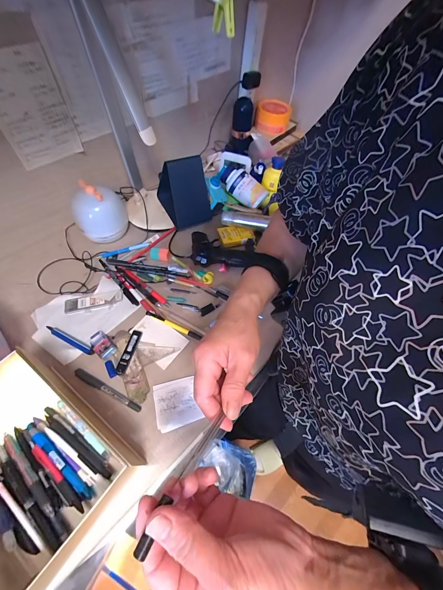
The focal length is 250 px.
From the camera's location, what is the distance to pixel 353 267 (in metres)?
0.186

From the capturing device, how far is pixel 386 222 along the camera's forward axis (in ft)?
0.552

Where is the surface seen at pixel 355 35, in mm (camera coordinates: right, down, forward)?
(370, -721, 703)

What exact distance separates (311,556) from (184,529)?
91 mm

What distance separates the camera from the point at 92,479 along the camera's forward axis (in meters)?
0.359

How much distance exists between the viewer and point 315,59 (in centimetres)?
76.3

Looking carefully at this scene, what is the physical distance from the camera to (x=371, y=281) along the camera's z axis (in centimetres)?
18.0

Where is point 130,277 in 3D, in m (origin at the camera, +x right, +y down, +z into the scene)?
(-0.199, -0.037, 0.556)

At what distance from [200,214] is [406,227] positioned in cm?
55.2

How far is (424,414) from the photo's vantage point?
5.74 inches

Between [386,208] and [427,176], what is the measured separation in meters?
0.026

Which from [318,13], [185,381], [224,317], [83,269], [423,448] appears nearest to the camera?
[423,448]

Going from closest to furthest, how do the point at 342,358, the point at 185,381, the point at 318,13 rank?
1. the point at 342,358
2. the point at 185,381
3. the point at 318,13

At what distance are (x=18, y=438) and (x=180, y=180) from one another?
559mm

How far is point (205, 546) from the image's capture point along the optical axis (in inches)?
6.18

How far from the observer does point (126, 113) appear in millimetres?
576

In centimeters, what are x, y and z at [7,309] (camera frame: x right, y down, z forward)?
(-43.4, 2.9, 51.4)

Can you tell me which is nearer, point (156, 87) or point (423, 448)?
point (423, 448)

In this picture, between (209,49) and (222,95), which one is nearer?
(209,49)

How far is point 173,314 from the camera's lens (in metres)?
0.521

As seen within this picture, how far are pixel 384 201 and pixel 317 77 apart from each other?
2.957 feet

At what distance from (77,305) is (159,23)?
58.3 cm

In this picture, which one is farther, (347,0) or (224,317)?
(347,0)
